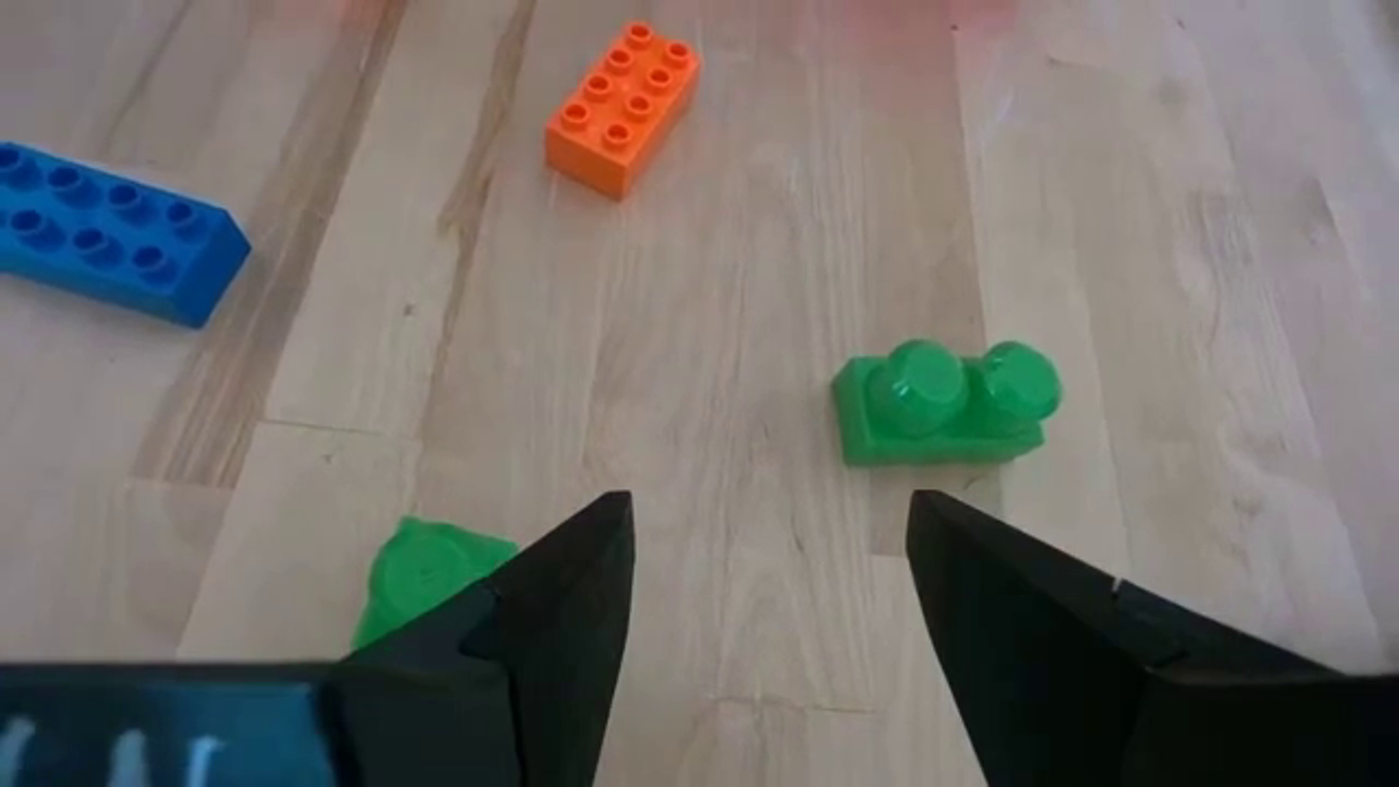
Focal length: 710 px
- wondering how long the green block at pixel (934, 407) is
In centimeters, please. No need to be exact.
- I make the green block at pixel (934, 407) about 7 cm.
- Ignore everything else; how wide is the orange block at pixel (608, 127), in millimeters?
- That'd be about 34 mm.
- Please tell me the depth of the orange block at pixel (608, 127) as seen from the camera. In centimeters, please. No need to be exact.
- I'd say 24 cm.
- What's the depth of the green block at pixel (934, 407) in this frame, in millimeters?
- Depth: 204 mm.
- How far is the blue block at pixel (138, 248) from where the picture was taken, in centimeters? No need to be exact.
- Approximately 19 cm.
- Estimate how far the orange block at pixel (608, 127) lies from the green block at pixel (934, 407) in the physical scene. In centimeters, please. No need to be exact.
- Somewhere around 14 cm.
